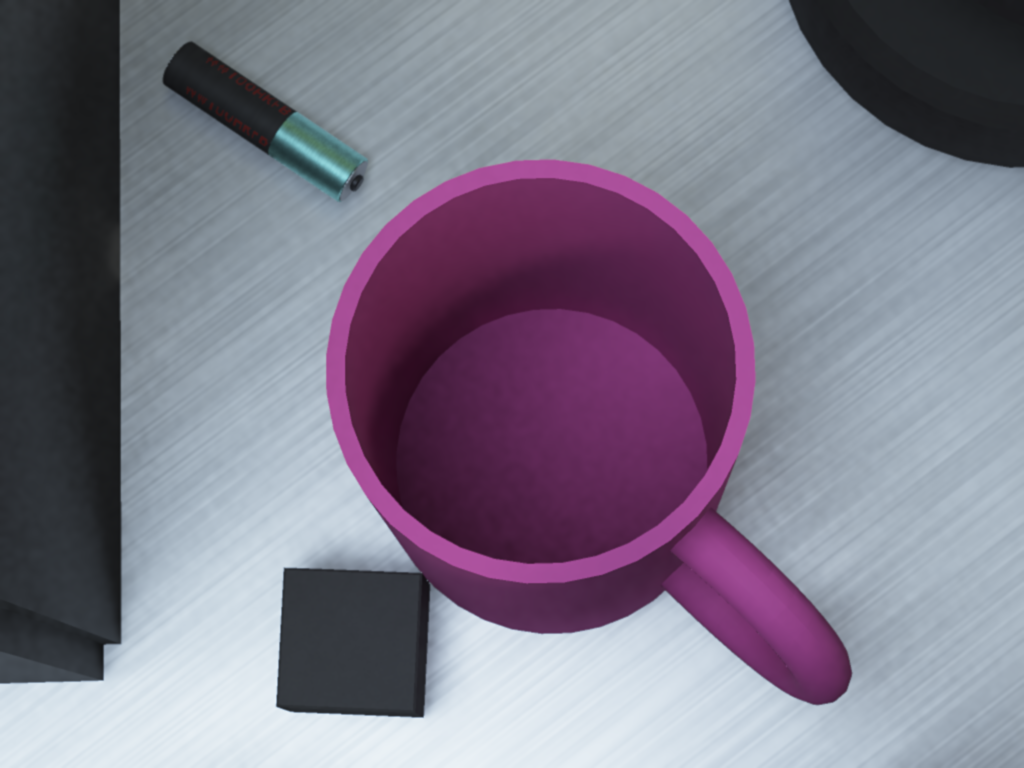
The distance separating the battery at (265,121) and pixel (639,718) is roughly 14 cm.
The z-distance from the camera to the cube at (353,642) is 50 cm.
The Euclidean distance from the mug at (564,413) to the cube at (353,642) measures 6 cm.
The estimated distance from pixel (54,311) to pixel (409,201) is 9 cm.
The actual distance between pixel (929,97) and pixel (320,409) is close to 13 cm.
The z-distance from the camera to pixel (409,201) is 54 cm.
